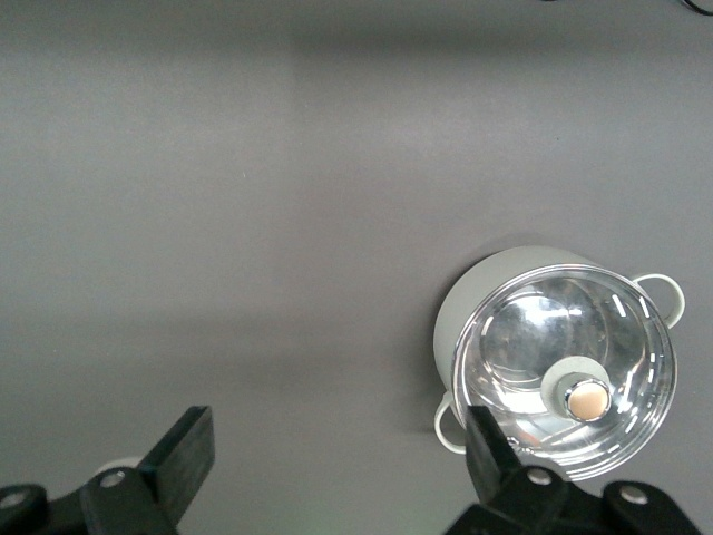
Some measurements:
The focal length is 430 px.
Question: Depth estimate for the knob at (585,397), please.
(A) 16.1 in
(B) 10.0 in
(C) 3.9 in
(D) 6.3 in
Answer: (A) 16.1 in

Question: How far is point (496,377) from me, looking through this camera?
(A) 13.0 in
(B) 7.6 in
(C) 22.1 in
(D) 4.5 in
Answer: (C) 22.1 in

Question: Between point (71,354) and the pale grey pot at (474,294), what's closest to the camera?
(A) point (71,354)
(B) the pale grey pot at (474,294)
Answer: (B) the pale grey pot at (474,294)

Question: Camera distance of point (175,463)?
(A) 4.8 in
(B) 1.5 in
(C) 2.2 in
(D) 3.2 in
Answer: (A) 4.8 in

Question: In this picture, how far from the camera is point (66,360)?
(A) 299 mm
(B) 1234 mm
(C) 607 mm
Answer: (C) 607 mm

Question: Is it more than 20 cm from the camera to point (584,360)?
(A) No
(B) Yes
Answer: (B) Yes

